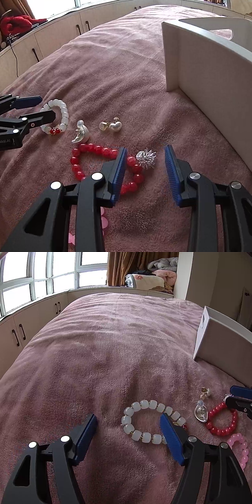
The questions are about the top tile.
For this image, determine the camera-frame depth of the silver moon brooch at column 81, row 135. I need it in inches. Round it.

That's 6 in.

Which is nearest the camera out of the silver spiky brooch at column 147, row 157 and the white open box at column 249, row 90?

Should be the white open box.

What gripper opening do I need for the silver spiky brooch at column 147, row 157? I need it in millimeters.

Roughly 19 mm.

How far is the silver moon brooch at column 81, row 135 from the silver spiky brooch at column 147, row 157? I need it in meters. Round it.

0.08 m or so.

